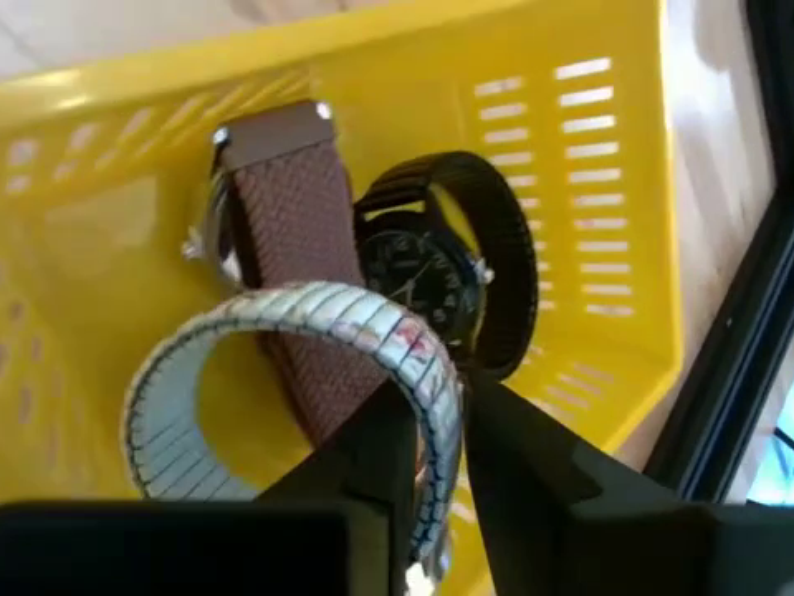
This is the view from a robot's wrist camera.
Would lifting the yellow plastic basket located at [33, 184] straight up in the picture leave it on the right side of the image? No
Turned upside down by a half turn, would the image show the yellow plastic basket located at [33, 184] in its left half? No
